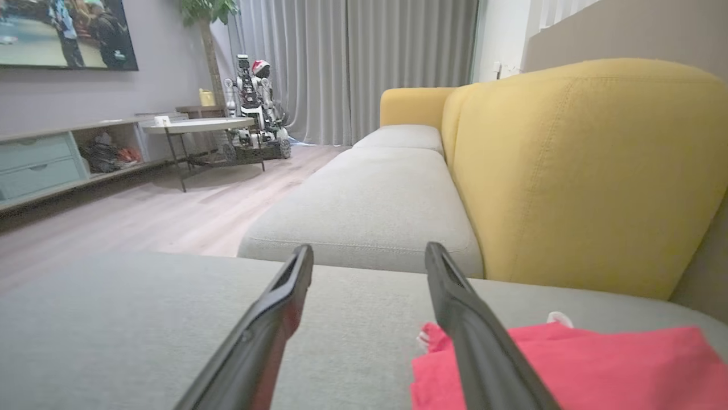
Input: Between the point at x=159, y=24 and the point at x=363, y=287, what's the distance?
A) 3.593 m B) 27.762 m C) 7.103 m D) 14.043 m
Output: A
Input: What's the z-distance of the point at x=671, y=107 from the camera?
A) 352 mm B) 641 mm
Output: A
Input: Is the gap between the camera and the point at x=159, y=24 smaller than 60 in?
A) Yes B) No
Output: B
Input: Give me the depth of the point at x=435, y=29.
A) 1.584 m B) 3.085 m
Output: B
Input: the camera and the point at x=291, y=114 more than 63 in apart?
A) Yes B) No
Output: A
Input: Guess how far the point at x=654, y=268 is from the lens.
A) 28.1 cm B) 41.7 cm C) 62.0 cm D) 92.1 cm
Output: B
